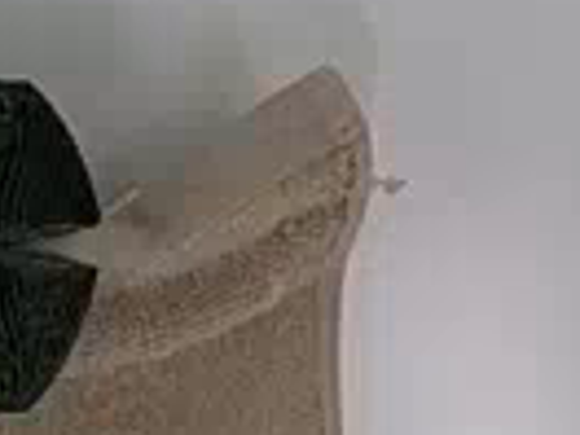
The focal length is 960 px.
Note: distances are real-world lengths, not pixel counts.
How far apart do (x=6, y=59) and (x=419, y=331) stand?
5.82 inches

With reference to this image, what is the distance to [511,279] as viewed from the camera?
12.24 inches

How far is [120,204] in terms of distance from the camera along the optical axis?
0.24 meters

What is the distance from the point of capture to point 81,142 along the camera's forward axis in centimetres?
23.9

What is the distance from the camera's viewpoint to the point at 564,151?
0.30 m

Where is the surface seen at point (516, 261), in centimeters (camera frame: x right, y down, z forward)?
(7.6, 1.5, 30.9)

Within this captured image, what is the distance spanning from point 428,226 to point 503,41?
2.36 inches

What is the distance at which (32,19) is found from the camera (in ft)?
0.75

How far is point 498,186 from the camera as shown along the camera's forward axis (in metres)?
0.30

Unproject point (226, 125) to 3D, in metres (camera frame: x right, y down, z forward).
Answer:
(-0.015, -0.024, 0.252)

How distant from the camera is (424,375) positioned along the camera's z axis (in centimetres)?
30.9

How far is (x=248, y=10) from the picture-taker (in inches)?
9.72

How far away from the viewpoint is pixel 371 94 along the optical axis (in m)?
0.27

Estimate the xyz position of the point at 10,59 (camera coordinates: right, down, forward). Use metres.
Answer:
(-0.062, -0.036, 0.228)

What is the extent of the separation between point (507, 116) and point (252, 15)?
0.09 meters
